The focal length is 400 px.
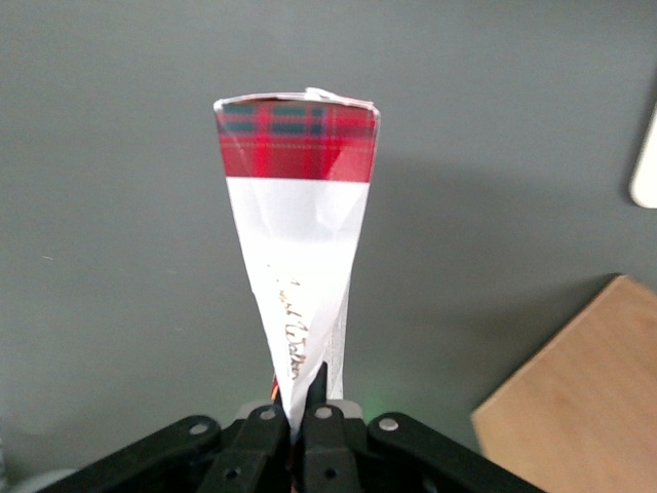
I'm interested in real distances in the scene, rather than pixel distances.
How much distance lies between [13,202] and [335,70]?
526mm

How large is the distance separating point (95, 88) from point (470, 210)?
543mm

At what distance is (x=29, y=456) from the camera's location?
2.816 ft

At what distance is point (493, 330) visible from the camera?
0.66 m

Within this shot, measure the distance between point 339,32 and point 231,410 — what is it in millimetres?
674

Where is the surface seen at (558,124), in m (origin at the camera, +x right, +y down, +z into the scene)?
(0.300, -0.167, 0.521)

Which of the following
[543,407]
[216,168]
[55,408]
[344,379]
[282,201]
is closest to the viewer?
[282,201]

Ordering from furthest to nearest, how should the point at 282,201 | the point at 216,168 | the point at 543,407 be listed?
the point at 543,407 > the point at 216,168 > the point at 282,201

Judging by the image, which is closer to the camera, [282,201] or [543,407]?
[282,201]

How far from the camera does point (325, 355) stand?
0.453ft

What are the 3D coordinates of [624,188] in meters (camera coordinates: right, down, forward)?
(0.409, -0.088, 0.552)

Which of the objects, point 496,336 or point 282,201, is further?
point 496,336

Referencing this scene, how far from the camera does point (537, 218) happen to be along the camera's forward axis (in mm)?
576

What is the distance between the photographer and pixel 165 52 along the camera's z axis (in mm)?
508

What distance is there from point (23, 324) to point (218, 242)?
0.41 m

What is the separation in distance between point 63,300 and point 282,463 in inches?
28.66

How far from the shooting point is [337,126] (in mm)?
113

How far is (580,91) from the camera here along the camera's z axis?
50.3 cm

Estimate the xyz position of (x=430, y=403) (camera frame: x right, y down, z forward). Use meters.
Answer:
(0.184, 0.280, 0.735)

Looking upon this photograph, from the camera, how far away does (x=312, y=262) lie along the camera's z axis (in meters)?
0.12

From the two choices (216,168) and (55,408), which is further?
(55,408)

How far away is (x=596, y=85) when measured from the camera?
50.0 cm

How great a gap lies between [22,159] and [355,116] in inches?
25.96
